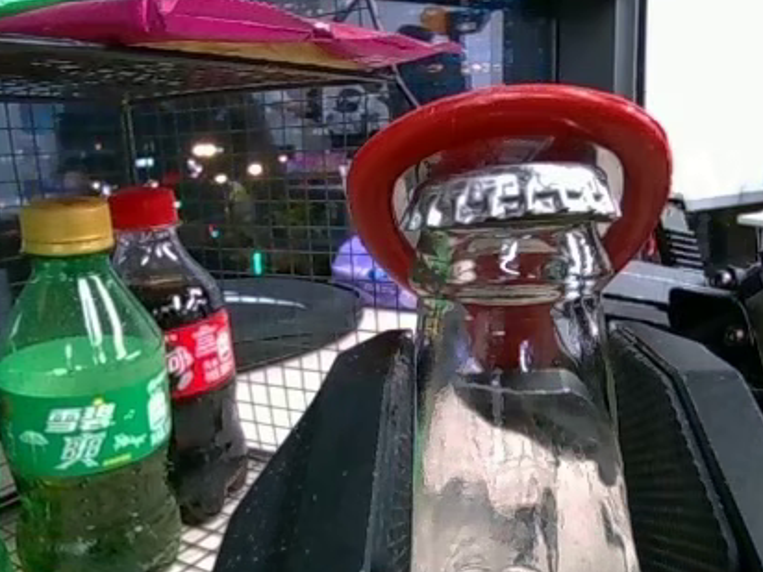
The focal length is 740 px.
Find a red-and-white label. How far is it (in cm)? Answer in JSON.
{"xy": [200, 363], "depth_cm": 35.0}
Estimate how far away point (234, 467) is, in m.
0.382
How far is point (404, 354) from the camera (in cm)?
10.0
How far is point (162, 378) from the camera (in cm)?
30.6
